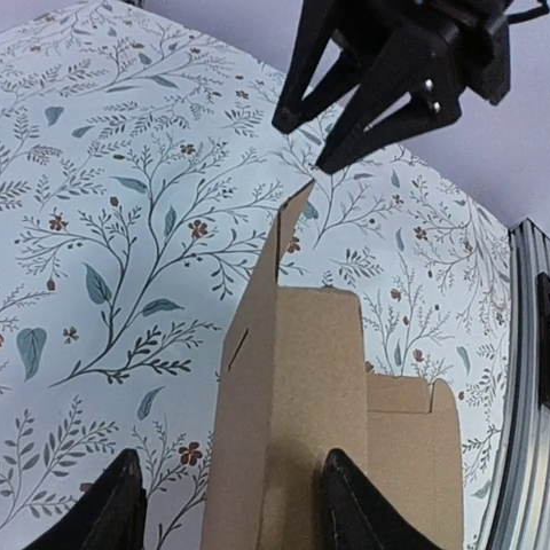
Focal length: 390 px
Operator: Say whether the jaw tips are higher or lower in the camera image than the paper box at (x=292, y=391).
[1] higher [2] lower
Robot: [2]
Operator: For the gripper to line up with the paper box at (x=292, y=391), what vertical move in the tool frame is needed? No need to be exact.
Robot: 1 cm up
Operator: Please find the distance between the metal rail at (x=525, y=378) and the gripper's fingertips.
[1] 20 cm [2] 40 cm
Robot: [2]
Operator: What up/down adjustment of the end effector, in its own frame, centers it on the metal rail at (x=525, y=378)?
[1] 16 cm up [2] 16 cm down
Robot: [2]
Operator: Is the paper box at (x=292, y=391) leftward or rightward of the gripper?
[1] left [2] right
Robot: [2]
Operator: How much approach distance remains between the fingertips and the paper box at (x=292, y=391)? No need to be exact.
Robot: 2 cm
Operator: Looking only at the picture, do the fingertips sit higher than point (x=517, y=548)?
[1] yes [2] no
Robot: [1]
